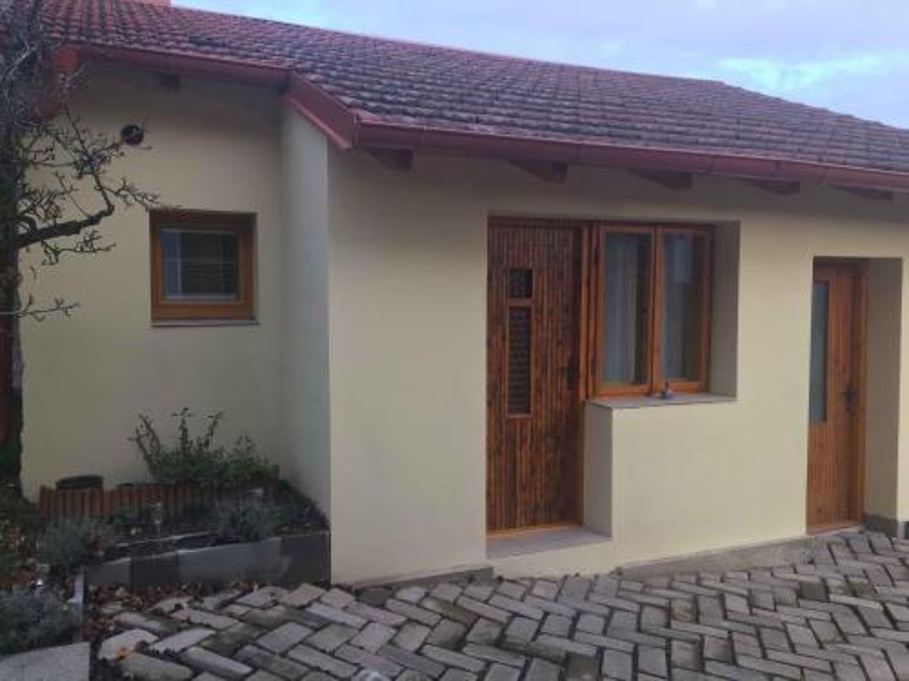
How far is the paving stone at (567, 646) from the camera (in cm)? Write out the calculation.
Opposite edges: (537, 639), (597, 651)
Real size: about 33.8 cm
Apparent size = sqrt((597 - 537)^2 + (651 - 639)^2) = 61 px
Focal length: about 800 px
Distance = focal length * real size / apparent size = 800 * 33.8 / 61 = 443.3 cm
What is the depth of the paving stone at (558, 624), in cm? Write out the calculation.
Opposite edges: (543, 621), (569, 628)
Real size: about 15.7 cm
Apparent size = sqrt((569 - 543)^2 + (628 - 621)^2) = 27 px
Distance = focal length * real size / apparent size = 800 * 15.7 / 27 = 465.2 cm
